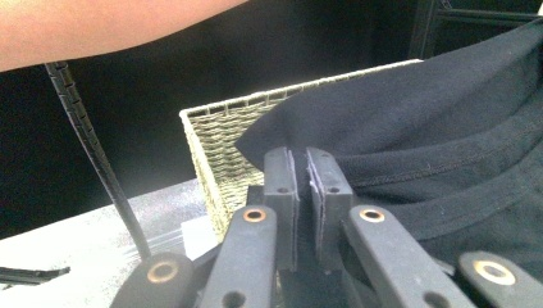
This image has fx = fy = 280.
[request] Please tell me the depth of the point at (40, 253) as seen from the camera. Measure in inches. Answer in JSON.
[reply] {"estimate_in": 47.5}
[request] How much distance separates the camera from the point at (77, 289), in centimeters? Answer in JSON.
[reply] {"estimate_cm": 104.2}
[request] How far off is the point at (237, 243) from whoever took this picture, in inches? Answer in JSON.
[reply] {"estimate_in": 2.4}
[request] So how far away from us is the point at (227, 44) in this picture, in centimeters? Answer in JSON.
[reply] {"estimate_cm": 112.4}
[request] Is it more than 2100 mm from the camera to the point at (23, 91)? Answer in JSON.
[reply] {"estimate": false}
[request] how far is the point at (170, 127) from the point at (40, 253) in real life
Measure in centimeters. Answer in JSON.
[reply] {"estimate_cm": 80.0}
